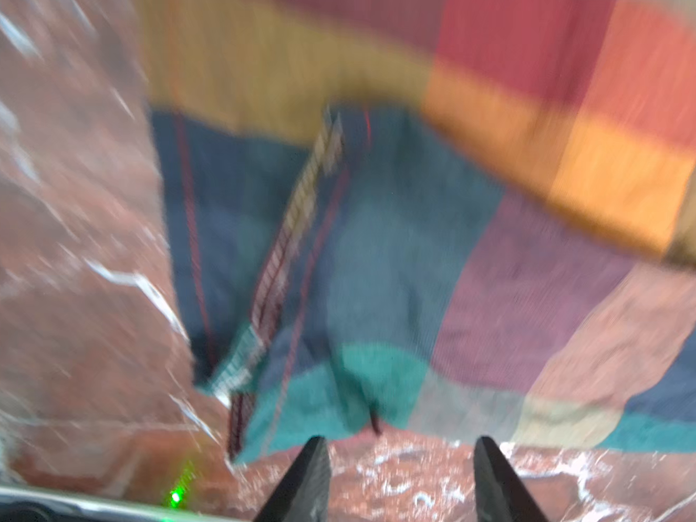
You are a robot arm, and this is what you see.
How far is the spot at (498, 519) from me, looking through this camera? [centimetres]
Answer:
6.7
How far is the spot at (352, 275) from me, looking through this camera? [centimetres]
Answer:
13.9
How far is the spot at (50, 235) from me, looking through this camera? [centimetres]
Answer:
14.4
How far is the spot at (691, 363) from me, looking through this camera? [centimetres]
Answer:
14.9
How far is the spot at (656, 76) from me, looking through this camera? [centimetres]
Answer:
10.7
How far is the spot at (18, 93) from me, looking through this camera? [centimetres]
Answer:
12.4
